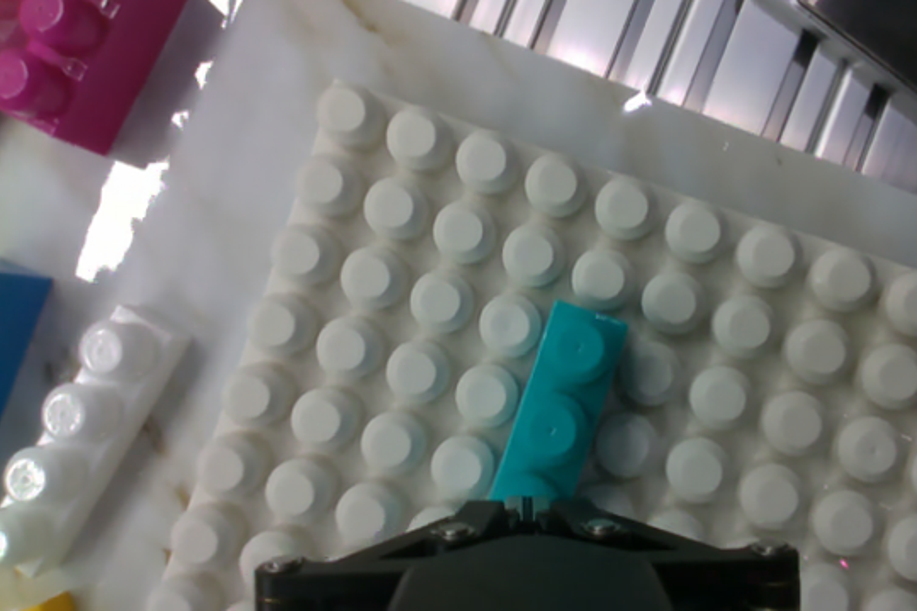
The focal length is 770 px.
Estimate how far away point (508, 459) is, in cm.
30.1
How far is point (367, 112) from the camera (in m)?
0.333
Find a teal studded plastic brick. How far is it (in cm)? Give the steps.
Pixel: (568, 384)
Endpoints: (523, 398), (596, 422)
Size in pixels = sqrt((596 - 523)^2 + (422 - 398)^2) = 77 px
Real size: about 3.1 cm
Depth = focal length * real size / size in pixels = 770 * 3.1 / 77 = 31.0 cm
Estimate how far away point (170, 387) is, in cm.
37.2
